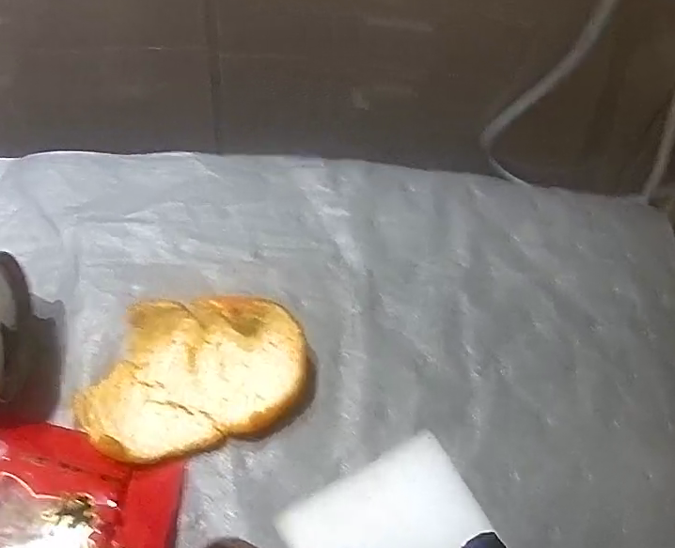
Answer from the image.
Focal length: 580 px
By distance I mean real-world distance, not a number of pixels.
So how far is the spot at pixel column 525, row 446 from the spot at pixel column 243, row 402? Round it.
0.11 metres
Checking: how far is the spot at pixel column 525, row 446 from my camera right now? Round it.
0.22 metres
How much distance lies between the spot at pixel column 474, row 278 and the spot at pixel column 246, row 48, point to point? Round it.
0.18 metres
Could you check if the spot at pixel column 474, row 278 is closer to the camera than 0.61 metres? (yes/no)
yes
